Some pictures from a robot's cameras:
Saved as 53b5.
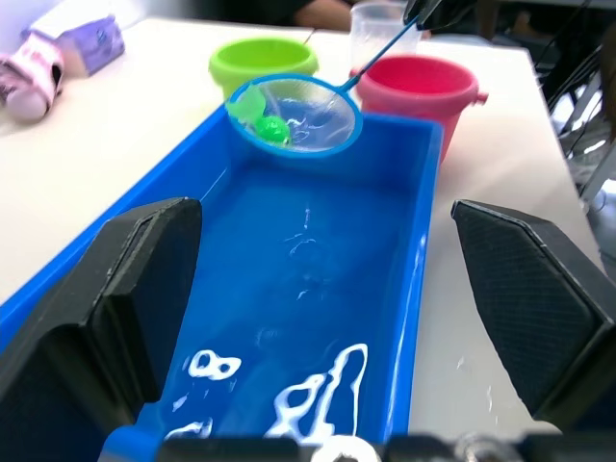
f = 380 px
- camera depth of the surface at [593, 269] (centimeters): 6.3
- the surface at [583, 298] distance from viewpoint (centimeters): 5.8
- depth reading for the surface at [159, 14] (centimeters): 83.9
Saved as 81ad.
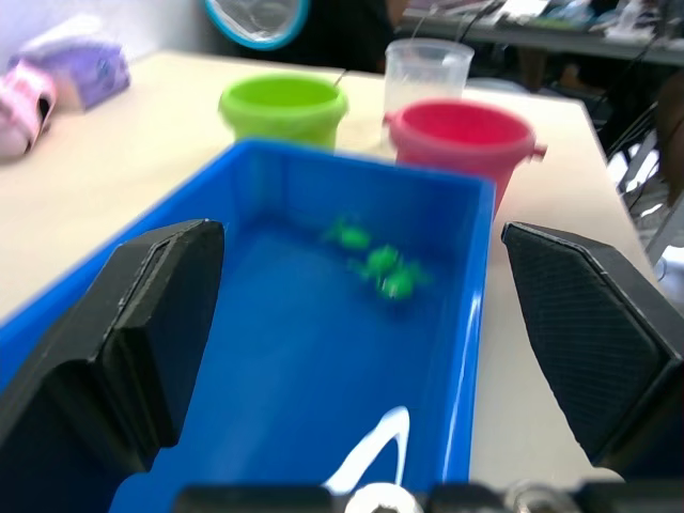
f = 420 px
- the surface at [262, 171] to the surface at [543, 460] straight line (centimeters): 25.8
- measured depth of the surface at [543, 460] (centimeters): 19.3
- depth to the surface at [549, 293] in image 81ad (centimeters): 8.0
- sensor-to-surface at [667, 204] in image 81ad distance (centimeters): 126.8
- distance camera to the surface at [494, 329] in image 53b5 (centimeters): 8.1
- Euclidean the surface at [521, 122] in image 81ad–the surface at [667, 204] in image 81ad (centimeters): 126.1
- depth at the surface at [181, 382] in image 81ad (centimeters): 7.0
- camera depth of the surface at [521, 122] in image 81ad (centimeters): 34.0
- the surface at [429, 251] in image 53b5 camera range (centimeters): 29.6
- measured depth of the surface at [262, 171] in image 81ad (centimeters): 32.2
